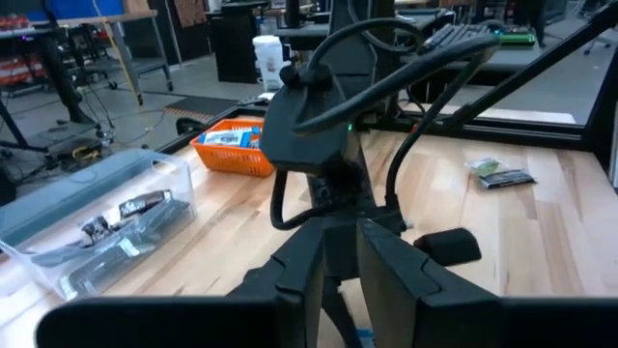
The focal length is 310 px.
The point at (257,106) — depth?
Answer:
Roughly 790 millimetres
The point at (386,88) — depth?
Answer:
Roughly 146 millimetres
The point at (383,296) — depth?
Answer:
Roughly 77 millimetres
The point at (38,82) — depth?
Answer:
Roughly 4361 millimetres
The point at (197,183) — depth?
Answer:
Roughly 529 millimetres
